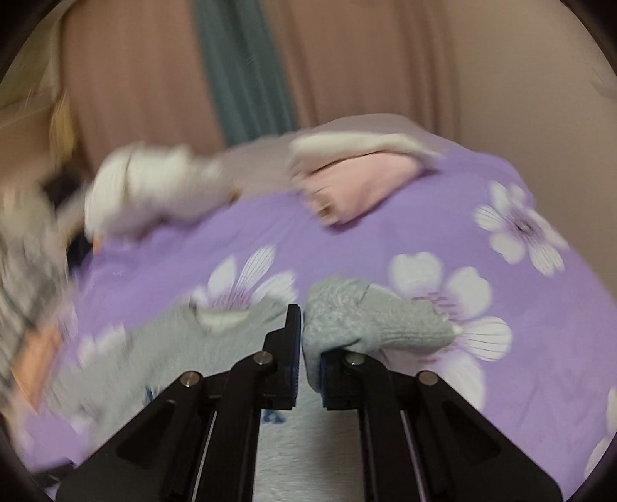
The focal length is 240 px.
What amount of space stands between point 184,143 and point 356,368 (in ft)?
4.541

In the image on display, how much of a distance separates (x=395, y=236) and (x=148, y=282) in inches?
21.73

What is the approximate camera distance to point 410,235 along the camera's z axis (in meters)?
0.391

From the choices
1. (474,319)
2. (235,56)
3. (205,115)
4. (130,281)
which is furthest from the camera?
(205,115)

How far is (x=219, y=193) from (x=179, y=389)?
1.605ft

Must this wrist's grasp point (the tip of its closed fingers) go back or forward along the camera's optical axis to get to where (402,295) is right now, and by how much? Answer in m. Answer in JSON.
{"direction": "forward", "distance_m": 0.195}

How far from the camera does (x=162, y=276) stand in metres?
0.470

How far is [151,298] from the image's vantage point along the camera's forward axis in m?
0.437

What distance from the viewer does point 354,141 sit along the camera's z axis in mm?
409

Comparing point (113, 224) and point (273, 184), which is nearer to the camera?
point (113, 224)

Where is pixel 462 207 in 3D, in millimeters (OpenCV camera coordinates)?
(309, -90, 399)

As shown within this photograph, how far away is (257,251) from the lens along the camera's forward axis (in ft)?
1.455

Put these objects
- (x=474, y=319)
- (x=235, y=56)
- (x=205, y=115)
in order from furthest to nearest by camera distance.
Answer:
1. (x=205, y=115)
2. (x=235, y=56)
3. (x=474, y=319)

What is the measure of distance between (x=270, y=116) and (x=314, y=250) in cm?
93.7

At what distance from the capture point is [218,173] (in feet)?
1.677

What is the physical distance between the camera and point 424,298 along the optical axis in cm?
30.9

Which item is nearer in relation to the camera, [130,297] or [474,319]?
[474,319]

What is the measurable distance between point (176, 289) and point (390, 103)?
124.9cm

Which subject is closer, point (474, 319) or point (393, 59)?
point (474, 319)

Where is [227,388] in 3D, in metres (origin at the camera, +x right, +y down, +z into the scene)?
(-0.026, 0.044, 0.064)

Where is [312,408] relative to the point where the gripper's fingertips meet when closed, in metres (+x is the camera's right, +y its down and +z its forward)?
(0.002, 0.140, 0.095)

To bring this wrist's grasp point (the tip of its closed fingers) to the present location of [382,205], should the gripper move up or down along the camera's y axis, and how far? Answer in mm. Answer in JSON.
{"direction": "up", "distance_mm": 124}

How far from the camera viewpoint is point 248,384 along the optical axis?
0.219 feet

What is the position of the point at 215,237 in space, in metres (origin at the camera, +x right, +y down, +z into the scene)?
(-0.201, -0.032, 0.479)

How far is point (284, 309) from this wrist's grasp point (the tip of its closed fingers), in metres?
0.232

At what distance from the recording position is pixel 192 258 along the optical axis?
1.548 feet

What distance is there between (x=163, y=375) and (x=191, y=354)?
0.067 meters
